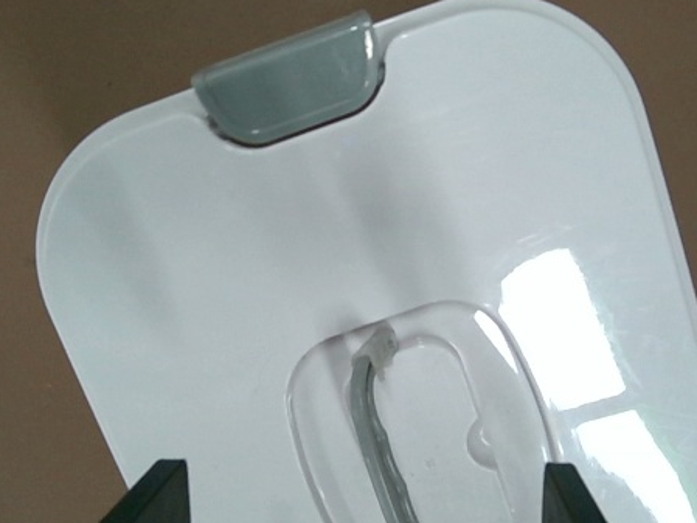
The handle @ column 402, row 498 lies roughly 8 centimetres from the fingertips.
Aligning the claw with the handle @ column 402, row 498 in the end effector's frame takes 1 centimetre to the right and 4 centimetres down.
